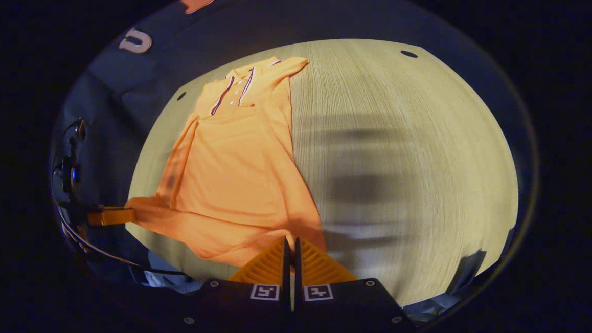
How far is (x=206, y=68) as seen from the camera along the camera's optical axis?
20.19 inches

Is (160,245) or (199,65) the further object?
(199,65)

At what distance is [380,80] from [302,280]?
0.343 metres

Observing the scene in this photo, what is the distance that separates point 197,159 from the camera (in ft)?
0.860

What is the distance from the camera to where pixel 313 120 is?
0.229 metres

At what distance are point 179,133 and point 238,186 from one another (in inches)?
11.47

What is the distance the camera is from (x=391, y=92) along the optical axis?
219 millimetres

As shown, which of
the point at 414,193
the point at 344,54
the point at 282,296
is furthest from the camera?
the point at 344,54

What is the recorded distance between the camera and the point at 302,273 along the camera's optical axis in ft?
0.279

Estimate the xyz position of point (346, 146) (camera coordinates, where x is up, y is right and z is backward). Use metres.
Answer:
(0.029, 0.062, -0.197)

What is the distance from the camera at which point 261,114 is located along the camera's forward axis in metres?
0.257

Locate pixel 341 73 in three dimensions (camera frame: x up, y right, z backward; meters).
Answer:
(0.209, 0.091, -0.271)

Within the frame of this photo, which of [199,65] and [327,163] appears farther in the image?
[199,65]

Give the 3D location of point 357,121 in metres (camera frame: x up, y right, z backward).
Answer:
(0.070, 0.085, -0.208)

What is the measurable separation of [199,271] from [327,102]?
1.199ft

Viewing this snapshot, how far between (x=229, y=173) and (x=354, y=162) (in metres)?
0.171

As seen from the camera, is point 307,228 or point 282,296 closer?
point 282,296

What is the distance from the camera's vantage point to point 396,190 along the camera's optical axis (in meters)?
0.156

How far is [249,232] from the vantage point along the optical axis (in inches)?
6.90

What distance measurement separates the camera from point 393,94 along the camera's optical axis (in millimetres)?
216

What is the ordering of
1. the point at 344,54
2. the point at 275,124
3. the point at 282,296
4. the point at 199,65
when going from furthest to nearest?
1. the point at 199,65
2. the point at 344,54
3. the point at 275,124
4. the point at 282,296

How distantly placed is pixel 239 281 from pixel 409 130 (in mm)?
256

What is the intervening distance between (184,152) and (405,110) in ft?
1.331
